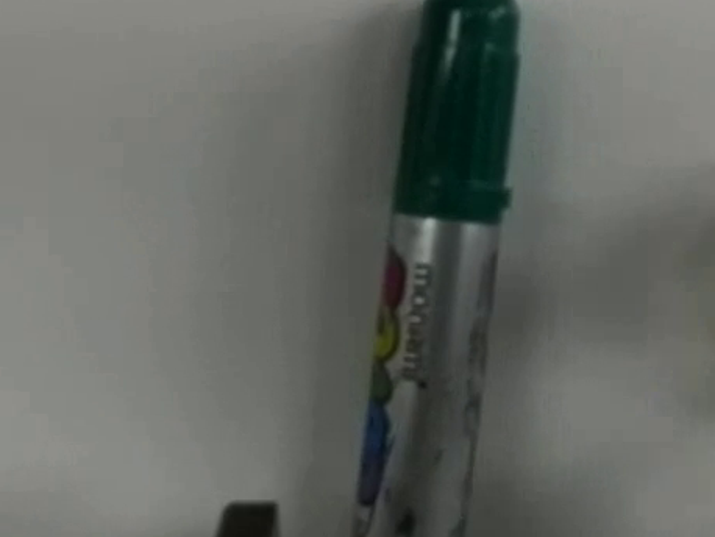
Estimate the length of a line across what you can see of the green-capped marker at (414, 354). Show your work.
Actual size ≈ 1.8 cm
Edge pixels: (372, 349), (486, 363)
Size in the image = √((486 − 372)² + (363 − 349)²) = 115 px
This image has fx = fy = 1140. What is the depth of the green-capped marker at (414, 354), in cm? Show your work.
Distance = focal length × actual size / size in the image = 1140 × 1.8 / 115 = 17.8 cm
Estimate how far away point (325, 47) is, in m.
0.177
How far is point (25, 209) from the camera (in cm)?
18.0
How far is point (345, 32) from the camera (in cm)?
17.7
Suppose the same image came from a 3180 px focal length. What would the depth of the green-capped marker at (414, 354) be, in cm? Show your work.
Distance = focal length × actual size / size in the image = 3180 × 1.8 / 115 = 49.8 cm
